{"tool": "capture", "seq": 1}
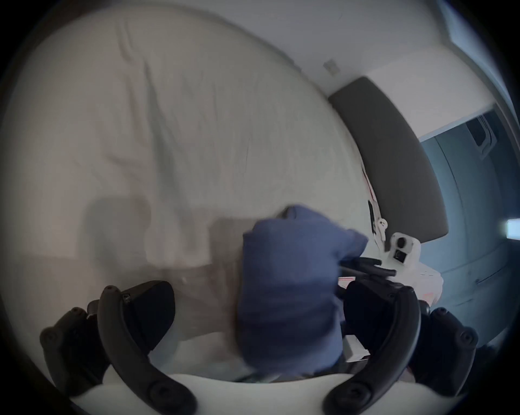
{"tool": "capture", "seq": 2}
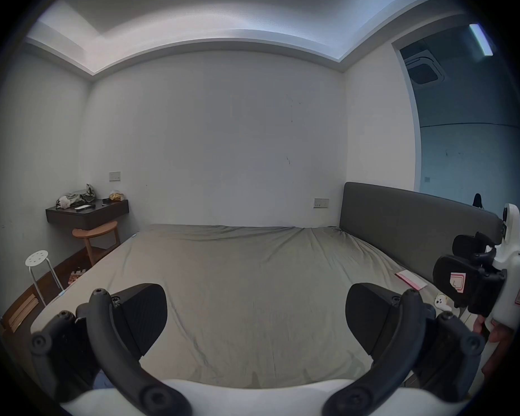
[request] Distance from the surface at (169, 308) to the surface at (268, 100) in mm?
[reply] 1679 mm
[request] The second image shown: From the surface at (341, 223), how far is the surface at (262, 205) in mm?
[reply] 879 mm
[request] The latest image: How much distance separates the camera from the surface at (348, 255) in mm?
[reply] 990 mm
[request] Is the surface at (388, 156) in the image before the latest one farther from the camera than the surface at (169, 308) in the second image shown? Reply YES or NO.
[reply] YES
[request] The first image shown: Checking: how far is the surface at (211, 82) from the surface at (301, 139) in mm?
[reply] 194 mm
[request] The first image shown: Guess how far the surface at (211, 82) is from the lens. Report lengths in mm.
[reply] 163 mm
